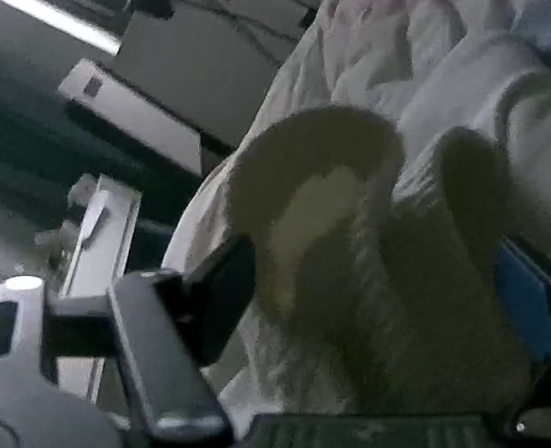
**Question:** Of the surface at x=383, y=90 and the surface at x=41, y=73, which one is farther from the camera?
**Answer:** Of the surface at x=41, y=73 and the surface at x=383, y=90, the camera is farther from the surface at x=41, y=73.

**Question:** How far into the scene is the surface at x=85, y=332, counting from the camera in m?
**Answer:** In this image, the depth of the surface at x=85, y=332 is roughly 0.10 metres.

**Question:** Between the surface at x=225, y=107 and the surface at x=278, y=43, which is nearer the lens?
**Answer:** The nearer to the camera, of the surface at x=278, y=43 and the surface at x=225, y=107, is the surface at x=278, y=43.

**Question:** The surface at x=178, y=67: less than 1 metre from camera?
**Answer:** No.

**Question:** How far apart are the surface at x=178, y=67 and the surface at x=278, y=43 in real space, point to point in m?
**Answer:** The real-world distance between the surface at x=178, y=67 and the surface at x=278, y=43 is approximately 0.77 metres.

